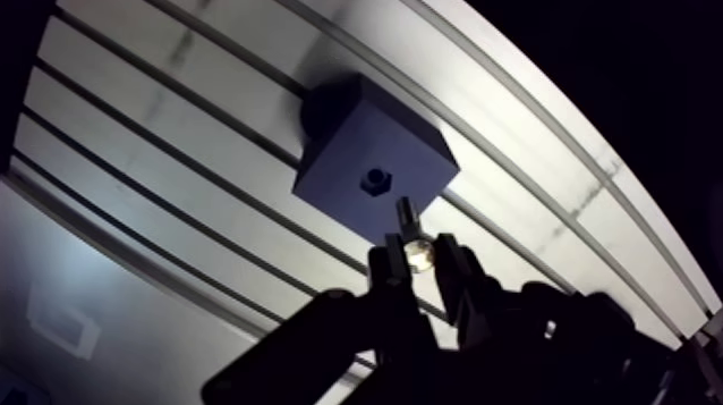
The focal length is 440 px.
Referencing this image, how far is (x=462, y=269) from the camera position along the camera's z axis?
0.147 metres

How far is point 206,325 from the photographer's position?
403 millimetres

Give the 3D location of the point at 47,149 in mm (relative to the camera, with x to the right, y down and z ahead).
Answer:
(-287, -50, 321)

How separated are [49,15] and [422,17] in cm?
29.8

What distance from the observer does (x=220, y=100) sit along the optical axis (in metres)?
0.307

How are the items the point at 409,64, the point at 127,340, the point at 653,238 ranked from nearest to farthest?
the point at 409,64
the point at 653,238
the point at 127,340

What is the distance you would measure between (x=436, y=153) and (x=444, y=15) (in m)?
0.106

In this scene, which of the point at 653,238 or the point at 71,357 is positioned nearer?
the point at 653,238

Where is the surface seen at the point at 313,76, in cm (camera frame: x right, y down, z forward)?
(-3.4, -9.0, 30.1)

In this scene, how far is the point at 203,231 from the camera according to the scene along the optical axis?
36.5 centimetres

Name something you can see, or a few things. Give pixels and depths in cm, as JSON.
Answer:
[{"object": "blue block", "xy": [363, 144], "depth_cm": 25.2}]

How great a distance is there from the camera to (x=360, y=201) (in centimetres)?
27.0

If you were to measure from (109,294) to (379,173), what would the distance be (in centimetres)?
31.2

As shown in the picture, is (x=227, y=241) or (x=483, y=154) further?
(x=227, y=241)

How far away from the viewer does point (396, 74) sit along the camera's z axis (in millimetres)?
307

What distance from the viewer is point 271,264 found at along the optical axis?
14.94 inches

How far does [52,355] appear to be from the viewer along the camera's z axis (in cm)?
44.0

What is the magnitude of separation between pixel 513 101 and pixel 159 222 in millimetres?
314
